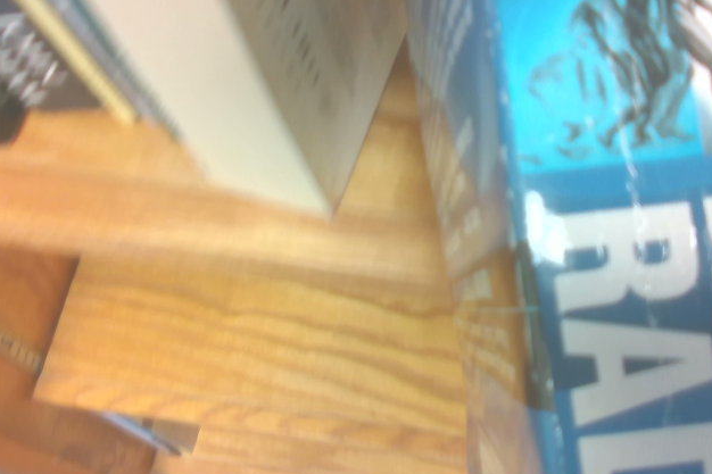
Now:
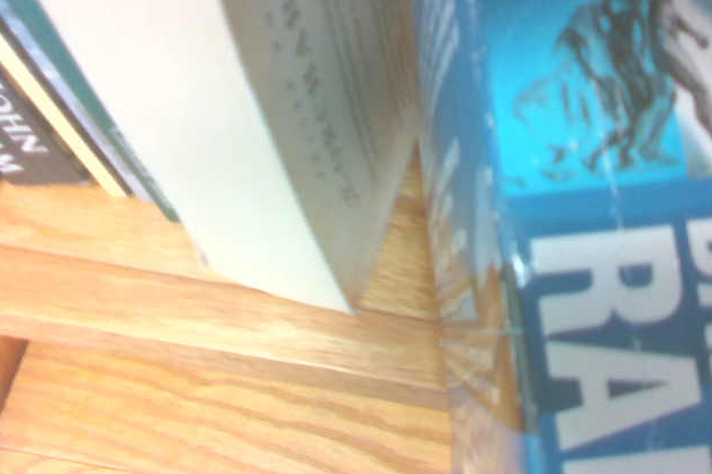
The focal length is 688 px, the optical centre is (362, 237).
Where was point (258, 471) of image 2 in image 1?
[287, 391]
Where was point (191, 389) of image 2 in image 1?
[221, 320]
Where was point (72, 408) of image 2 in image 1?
[114, 341]
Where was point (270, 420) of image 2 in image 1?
[295, 346]
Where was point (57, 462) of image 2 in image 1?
[103, 388]
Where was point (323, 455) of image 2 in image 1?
[346, 376]
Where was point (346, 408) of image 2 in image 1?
[365, 333]
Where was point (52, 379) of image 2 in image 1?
[94, 315]
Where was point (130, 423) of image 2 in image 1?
[167, 352]
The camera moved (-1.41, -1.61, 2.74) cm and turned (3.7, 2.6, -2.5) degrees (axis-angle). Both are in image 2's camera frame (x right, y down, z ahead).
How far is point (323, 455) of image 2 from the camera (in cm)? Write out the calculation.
Same point in image 1: (346, 376)
Lens distortion: small
With the camera's turn undone = (346, 376) rotated by (-3.7, -2.6, 2.5) degrees = (307, 422)
Shift in y = 422 - 455 = -33 px
Pixels from centre = 422 - 237 = 185 px
Depth = (focal length × move down - pixels from centre × move ahead) / shift = (688 × (-1.61) - 185 × 2.74) / (-33) = (-1107.68 - 506.9) / (-33) = -1614.58 / (-33) = 48.9 cm
